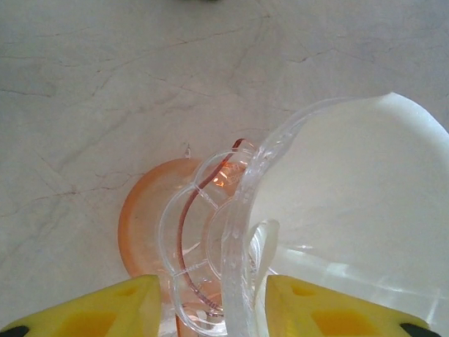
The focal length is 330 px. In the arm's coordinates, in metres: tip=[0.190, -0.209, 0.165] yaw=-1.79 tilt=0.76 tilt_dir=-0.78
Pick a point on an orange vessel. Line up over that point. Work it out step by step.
Orange vessel: pixel (137, 227)
Spot straight below the gripper: (114, 254)
Gap right in the picture ≈ 0.014 m
Gap up in the picture ≈ 0.019 m
Picture right, in the arm's axes = (cos(yaw), sin(yaw)) = (cos(-1.79), sin(-1.79)) = (-0.217, -0.976)
Picture up, in the arm's axes = (-sin(yaw), cos(yaw)) = (0.976, -0.217)
Move = gap right × picture right + gap up × picture up = 0.014 × (-0.217, -0.976) + 0.019 × (0.976, -0.217) = (0.016, -0.018) m
Target = tip + move = (0.190, -0.209) + (0.016, -0.018) = (0.206, -0.227) m
Distance to move = √(0.016² + (-0.018)²) = 0.024 m
Lined up before the move (within 0.02 m)? 0.024 ≥ 0.02, so no
